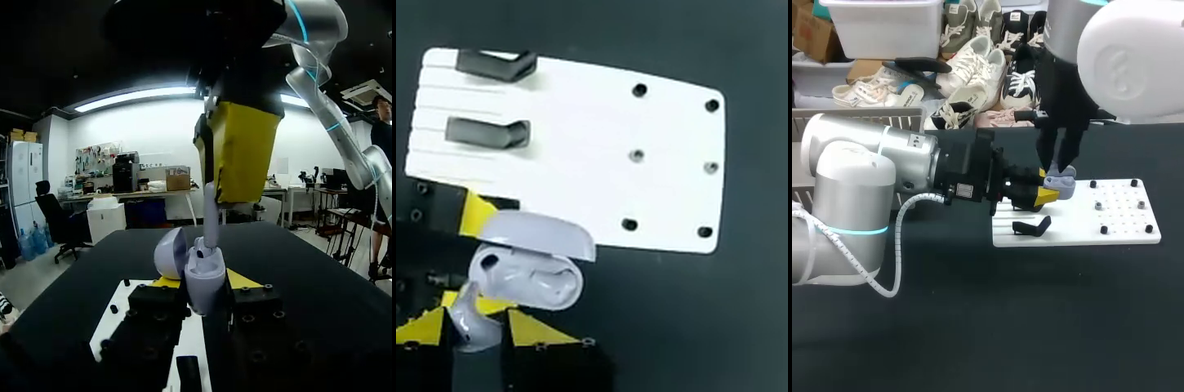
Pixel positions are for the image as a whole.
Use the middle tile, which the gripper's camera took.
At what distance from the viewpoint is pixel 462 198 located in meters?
0.137

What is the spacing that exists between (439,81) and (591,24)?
15.9 cm

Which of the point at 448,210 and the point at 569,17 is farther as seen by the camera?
the point at 569,17

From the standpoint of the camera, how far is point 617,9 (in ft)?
1.059

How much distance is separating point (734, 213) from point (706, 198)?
0.147 feet

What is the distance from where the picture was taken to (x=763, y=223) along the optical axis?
0.357 metres

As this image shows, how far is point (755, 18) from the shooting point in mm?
366

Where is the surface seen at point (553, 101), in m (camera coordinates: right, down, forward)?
(-0.032, -0.083, 0.297)

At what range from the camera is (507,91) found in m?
0.288

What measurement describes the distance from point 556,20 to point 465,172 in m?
0.172

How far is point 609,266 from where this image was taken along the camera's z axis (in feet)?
1.037

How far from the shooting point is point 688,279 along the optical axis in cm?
33.5

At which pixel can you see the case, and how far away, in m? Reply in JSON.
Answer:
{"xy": [535, 274], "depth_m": 0.143}

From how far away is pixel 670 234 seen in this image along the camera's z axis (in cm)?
32.2

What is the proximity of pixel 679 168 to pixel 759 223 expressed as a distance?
0.122m

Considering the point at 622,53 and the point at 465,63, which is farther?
the point at 622,53

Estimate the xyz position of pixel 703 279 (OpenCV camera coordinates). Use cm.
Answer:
(11.8, 8.3, 33.9)

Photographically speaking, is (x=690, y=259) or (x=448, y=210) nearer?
(x=448, y=210)
